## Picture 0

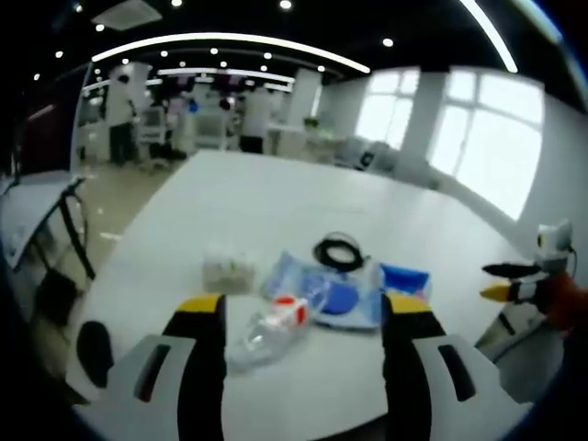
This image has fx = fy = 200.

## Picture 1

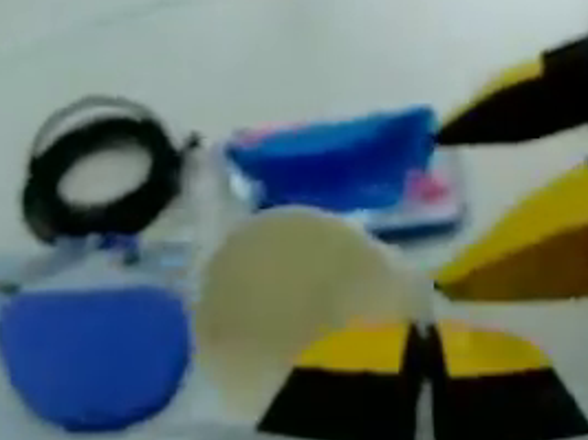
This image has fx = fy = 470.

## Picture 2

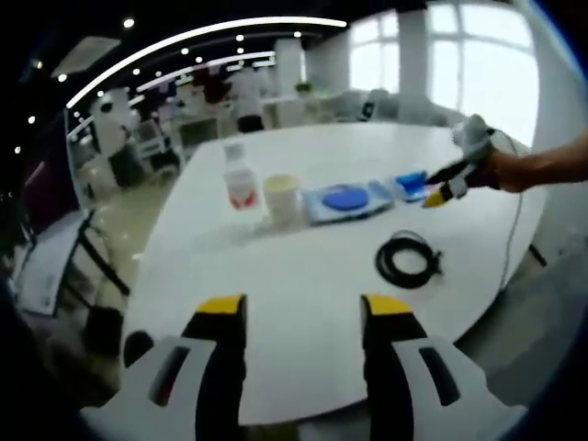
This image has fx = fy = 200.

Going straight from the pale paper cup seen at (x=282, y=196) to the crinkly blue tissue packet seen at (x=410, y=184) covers 33.9 centimetres.
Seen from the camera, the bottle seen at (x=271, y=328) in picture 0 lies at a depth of 19.9 centimetres.
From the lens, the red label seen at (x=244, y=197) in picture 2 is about 32.4 centimetres away.
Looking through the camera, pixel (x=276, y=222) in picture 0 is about 49.8 centimetres away.
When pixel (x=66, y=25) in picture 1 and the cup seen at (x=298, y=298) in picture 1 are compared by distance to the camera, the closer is the cup seen at (x=298, y=298) in picture 1.
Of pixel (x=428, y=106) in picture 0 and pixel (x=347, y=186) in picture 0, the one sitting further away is pixel (x=428, y=106) in picture 0.
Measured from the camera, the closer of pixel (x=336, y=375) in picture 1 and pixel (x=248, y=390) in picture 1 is pixel (x=336, y=375) in picture 1.
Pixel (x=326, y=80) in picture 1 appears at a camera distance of 37.9 centimetres.
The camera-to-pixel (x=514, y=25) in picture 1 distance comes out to 48.5 centimetres.
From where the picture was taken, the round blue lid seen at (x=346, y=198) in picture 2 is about 43.0 centimetres away.
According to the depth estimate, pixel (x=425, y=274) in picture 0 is 35.5 centimetres from the camera.
